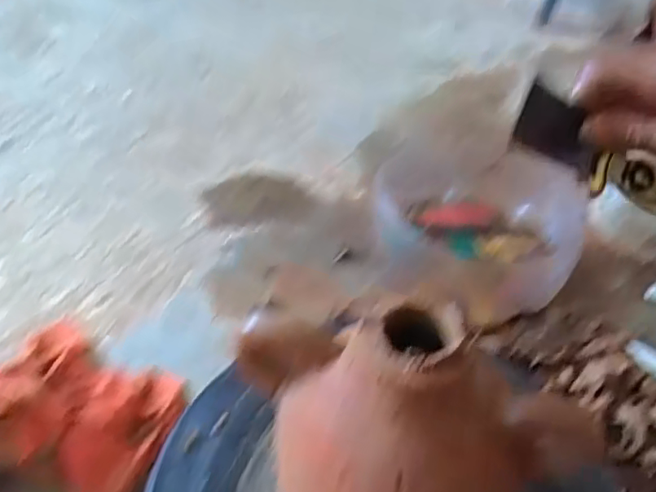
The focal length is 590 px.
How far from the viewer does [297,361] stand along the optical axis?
0.342 m

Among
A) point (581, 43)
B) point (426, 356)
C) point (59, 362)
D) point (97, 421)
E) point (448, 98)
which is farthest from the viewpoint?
point (581, 43)

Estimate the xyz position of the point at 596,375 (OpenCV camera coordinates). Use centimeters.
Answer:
(27.5, 13.2, 59.5)

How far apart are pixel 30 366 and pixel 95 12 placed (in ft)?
3.400

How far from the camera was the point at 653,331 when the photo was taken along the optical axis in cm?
66.6

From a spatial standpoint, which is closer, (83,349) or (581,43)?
(83,349)

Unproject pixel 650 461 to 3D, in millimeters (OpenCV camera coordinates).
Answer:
(305, 204, 546)

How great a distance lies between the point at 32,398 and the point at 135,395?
9.4cm

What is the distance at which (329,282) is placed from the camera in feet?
2.350

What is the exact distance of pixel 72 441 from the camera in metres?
0.518

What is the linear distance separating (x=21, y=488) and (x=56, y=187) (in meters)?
0.433

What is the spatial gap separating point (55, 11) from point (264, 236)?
0.943 meters

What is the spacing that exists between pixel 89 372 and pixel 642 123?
540 millimetres

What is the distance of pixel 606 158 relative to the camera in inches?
13.44

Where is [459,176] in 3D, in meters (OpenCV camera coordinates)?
(0.181, -0.096, 0.810)

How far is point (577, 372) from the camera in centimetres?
60.9

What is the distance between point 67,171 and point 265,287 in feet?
1.094

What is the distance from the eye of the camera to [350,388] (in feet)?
0.986

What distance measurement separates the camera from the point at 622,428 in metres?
0.571

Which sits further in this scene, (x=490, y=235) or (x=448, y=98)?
(x=448, y=98)

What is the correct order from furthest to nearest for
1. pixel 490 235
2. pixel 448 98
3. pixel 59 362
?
pixel 448 98, pixel 490 235, pixel 59 362

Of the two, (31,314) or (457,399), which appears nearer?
(457,399)

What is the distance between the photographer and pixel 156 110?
1.133 metres
